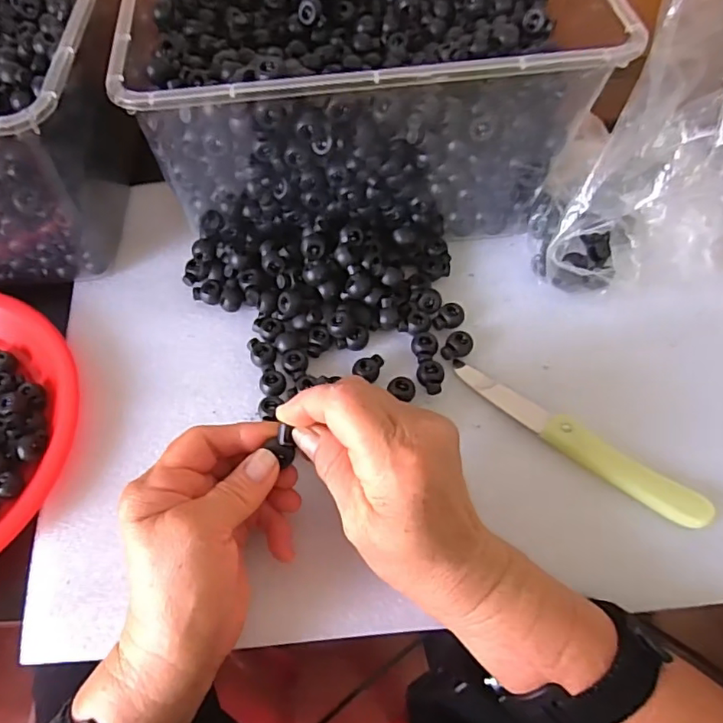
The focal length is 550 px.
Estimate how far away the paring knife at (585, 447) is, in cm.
33.7
